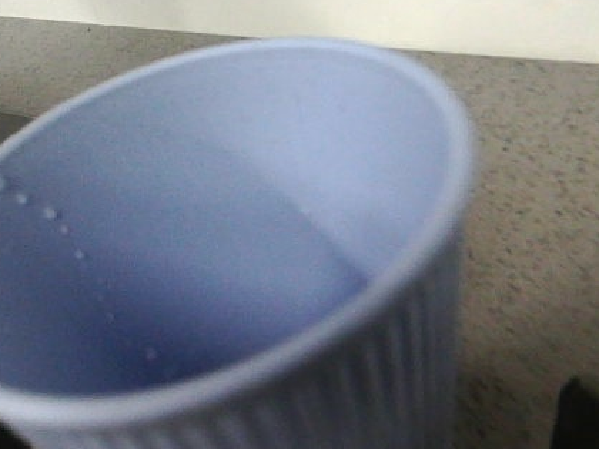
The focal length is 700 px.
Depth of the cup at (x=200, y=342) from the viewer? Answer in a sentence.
The distance from the camera to the cup at (x=200, y=342) comes out to 15 cm.
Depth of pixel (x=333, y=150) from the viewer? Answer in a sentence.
The distance from the camera to pixel (x=333, y=150) comes out to 13 cm.
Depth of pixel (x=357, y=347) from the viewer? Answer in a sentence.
The distance from the camera to pixel (x=357, y=347) comes out to 8 cm.
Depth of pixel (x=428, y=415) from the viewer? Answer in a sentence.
The distance from the camera to pixel (x=428, y=415) comes out to 10 cm.
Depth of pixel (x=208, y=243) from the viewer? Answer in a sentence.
The distance from the camera to pixel (x=208, y=243) comes out to 14 cm.
